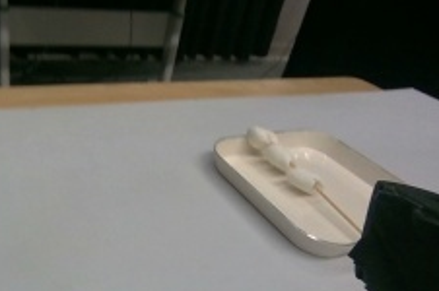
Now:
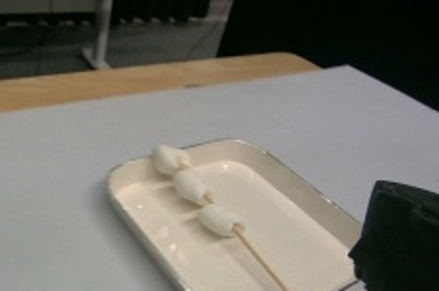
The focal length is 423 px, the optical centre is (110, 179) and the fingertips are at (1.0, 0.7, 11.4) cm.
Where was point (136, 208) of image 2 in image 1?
[240, 169]
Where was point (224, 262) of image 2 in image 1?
[309, 211]
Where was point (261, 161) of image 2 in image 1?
[334, 148]
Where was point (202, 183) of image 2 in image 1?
[289, 155]
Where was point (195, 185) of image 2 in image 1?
[283, 154]
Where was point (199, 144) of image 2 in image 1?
[283, 131]
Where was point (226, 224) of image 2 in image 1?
[309, 180]
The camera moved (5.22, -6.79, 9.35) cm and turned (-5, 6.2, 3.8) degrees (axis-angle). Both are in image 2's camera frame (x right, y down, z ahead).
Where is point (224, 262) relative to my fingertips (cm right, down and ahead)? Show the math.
Match in image 1: (309, 211)
Lens distortion: small
Corrected for the turn = (309, 211) rotated by (5, -6.2, -3.8) degrees = (256, 162)
Disparity in y = 162 - 262 = -100 px
Pixels from centre = 162 - 179 = -17 px
Depth = (focal length * move down - pixels from centre * move ahead) / disparity = (423 * (-6.79) - (-17) * 9.35) / (-100) = (-2872.17 - (-158.95)) / (-100) = -2713.22 / (-100) = 27.1 cm
Right of the camera = (x - centre x) * depth / focal length = (224 - 110) * 27.1 / 423 = 7.3 cm
Down from the camera = (y - centre y) * depth / focal length = (262 - 179) * 27.1 / 423 = 5.3 cm
From the fingertips = (right, down, depth) - fingertips = (7.3, 5.3, 27.1) - (1.0, 0.7, 11.4) = (6.3, 4.6, 15.7) cm
Between the fingers? no
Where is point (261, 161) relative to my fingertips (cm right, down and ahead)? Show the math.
Match in image 1: (334, 148)
Lens distortion: small
Corrected for the turn = (334, 148) rotated by (5, -6.2, -3.8) degrees = (277, 100)
Disparity in y = 100 - 161 = -61 px
Pixels from centre = 100 - 179 = -79 px
Depth = (focal length * move down - pixels from centre * move ahead) / disparity = (423 * (-6.79) - (-79) * 9.35) / (-61) = (-2872.17 - (-738.65)) / (-61) = -2133.52 / (-61) = 35.0 cm
Right of the camera = (x - centre x) * depth / focal length = (261 - 110) * 35.0 / 423 = 12.5 cm
Down from the camera = (y - centre y) * depth / focal length = (161 - 179) * 35.0 / 423 = -1.5 cm
From the fingertips = (right, down, depth) - fingertips = (12.5, -1.5, 35.0) - (1.0, 0.7, 11.4) = (11.5, -2.2, 23.6) cm
Between the fingers? no
